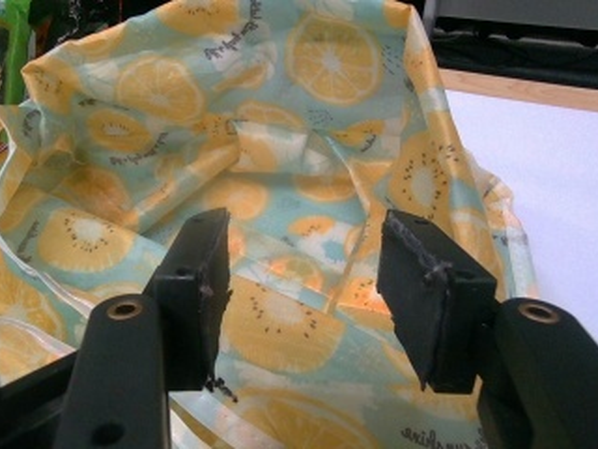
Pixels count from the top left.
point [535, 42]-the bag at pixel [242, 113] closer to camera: the bag at pixel [242, 113]
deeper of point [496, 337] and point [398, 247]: point [398, 247]
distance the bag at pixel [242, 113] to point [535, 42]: 204.1 cm
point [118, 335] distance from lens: 6.0 cm
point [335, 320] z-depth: 15.5 cm
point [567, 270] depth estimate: 23.9 cm
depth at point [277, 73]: 22.6 cm
